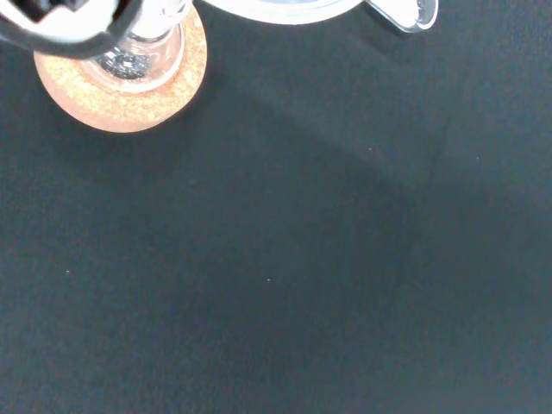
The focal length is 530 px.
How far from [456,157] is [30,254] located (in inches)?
10.78

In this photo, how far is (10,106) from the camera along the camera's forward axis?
247 millimetres

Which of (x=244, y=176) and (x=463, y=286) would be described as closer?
(x=244, y=176)

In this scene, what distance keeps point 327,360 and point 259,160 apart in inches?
4.99

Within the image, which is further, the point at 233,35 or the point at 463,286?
the point at 463,286

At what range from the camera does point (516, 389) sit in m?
0.386

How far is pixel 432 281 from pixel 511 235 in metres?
0.081

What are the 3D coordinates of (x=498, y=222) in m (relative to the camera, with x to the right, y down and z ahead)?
(0.159, 0.010, 0.384)

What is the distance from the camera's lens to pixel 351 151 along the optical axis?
1.083 ft

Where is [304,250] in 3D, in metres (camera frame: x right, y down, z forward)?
(0.015, 0.026, 0.314)

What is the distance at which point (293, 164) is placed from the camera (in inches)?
12.28

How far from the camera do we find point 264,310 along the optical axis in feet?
0.989

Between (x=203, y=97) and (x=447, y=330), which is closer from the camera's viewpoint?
(x=203, y=97)

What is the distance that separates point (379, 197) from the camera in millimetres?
339

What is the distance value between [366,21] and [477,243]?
0.171m

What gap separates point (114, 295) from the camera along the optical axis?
265 millimetres

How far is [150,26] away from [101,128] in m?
0.074

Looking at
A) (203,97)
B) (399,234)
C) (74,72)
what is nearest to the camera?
(74,72)

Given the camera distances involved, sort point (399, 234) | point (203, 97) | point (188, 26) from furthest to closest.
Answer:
point (399, 234), point (203, 97), point (188, 26)

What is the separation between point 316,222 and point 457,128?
131 mm

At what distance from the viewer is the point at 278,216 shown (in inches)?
12.07

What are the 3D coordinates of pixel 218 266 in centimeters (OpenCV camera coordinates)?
(-3.3, 3.3, 29.0)

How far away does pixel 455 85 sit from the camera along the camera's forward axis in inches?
14.55
